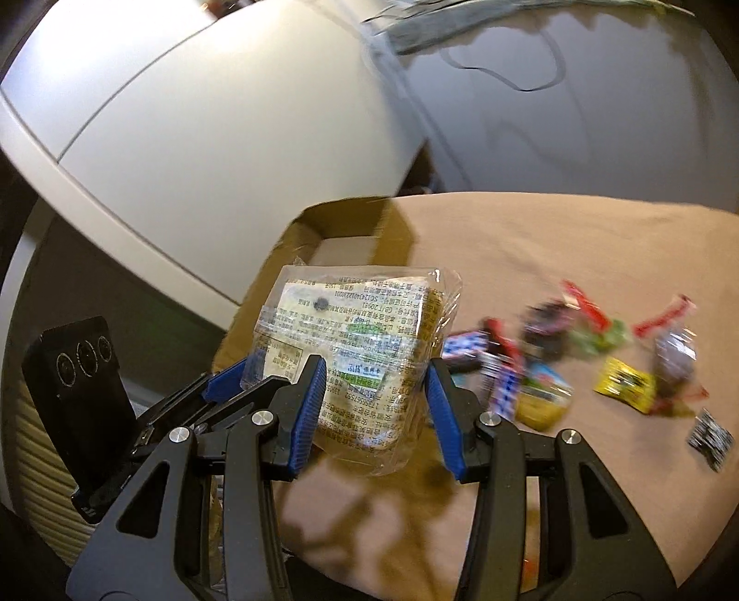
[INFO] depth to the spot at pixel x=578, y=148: 481 mm
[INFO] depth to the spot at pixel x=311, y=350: 137 mm
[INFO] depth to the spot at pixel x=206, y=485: 55 mm
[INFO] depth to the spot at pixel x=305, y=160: 430 mm
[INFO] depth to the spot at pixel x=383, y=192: 591 mm
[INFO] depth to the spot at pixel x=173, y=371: 395 mm
